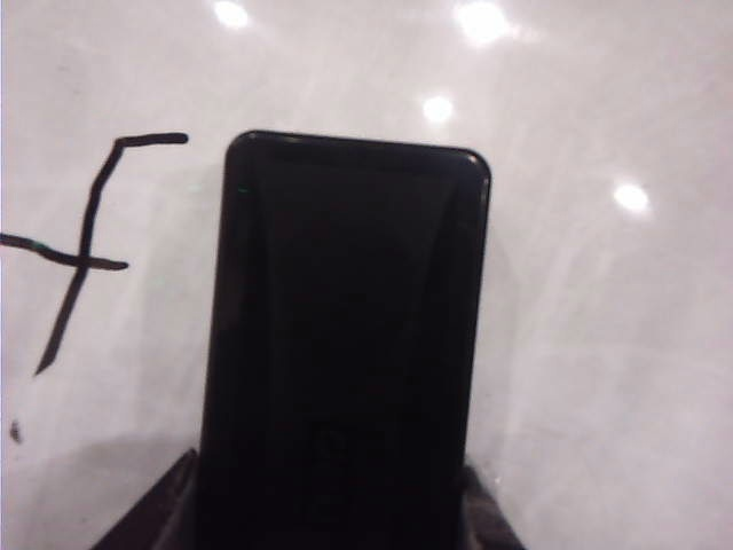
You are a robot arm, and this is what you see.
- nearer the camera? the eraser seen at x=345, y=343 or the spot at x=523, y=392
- The eraser seen at x=345, y=343 is closer to the camera.
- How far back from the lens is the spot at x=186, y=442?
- 11.4 cm, roughly.
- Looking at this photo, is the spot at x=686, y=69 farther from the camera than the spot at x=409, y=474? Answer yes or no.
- Yes.
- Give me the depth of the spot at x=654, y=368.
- 11.5 cm from the camera.
